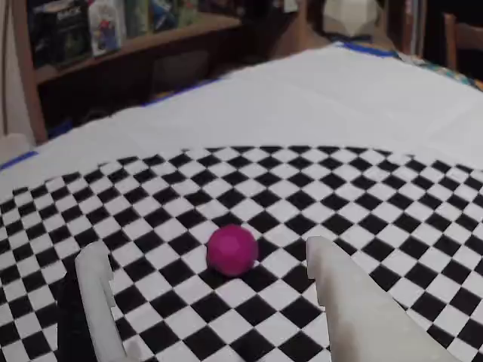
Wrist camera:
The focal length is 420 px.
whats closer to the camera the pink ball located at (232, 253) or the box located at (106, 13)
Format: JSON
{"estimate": "pink ball"}
